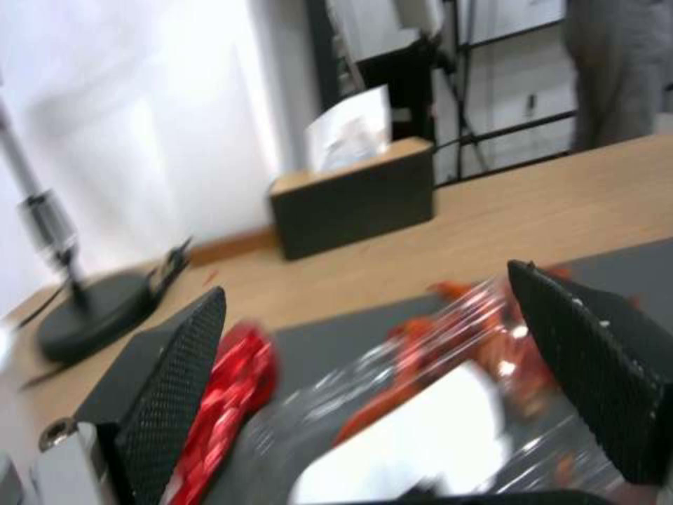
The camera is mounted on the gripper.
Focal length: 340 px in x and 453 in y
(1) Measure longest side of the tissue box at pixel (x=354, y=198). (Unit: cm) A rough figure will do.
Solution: 24cm.
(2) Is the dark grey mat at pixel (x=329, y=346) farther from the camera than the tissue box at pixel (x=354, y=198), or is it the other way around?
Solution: The tissue box.
